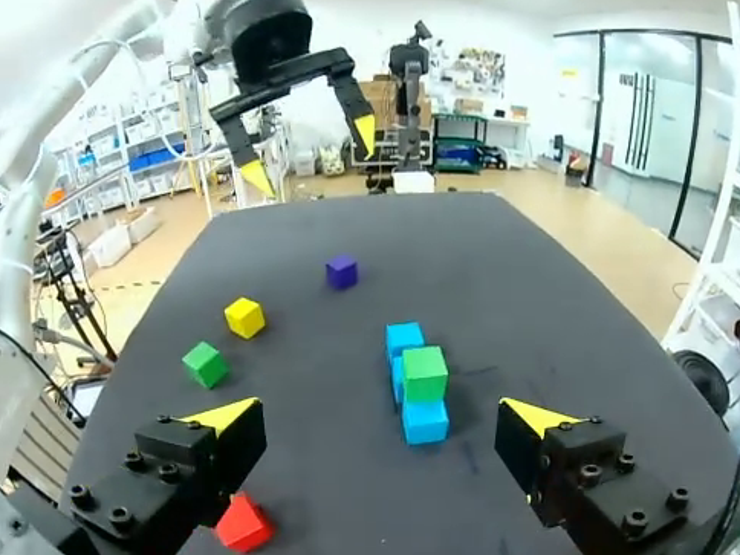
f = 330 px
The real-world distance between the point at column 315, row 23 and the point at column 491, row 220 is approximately 4.222m.
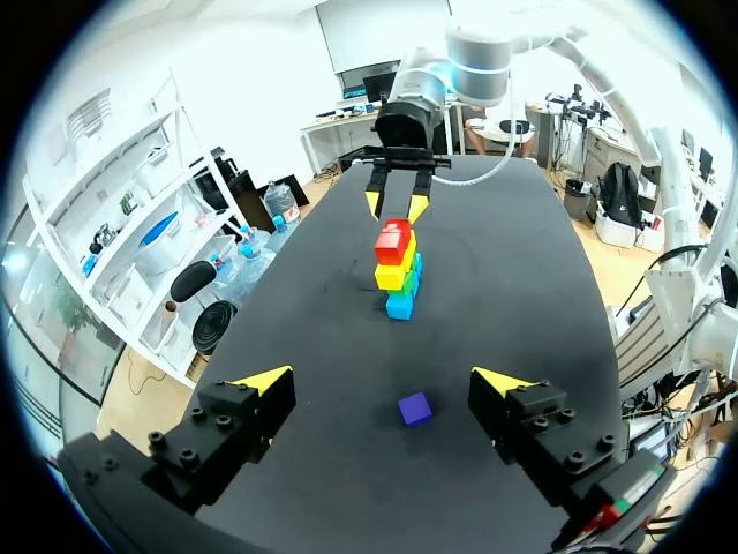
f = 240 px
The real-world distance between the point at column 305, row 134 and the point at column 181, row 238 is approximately 2.146m.
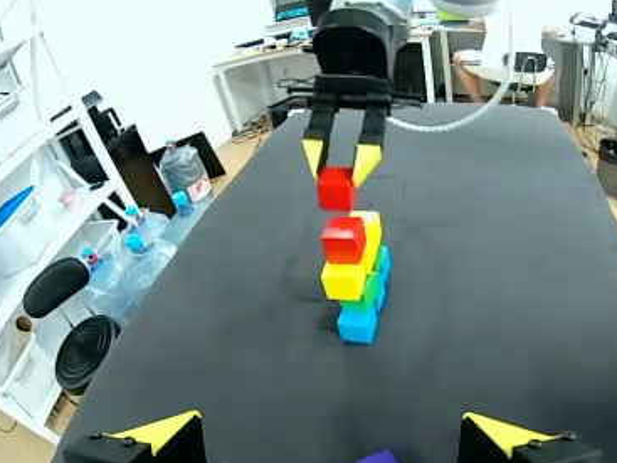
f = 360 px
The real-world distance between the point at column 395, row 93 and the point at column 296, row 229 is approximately 0.257m.
